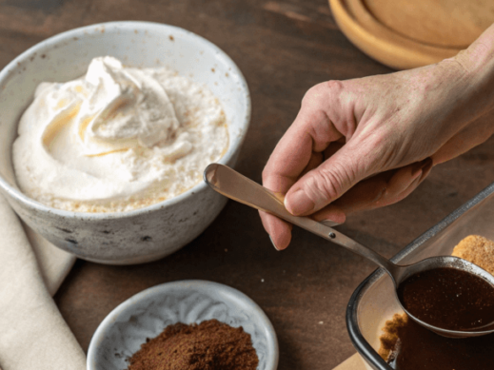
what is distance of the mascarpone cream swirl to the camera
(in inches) 26.7 inches.
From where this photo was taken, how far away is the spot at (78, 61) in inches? 28.7 inches.
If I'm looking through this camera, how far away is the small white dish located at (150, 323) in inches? 26.3 inches.
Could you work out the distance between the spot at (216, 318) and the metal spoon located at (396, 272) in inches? 4.9 inches.
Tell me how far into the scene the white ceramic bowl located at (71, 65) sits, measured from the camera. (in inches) 28.7 inches.
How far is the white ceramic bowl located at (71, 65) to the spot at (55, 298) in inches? 6.4 inches.
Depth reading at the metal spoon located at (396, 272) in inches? 24.7 inches.
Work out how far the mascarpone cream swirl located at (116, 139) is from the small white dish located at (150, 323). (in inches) 4.7 inches.
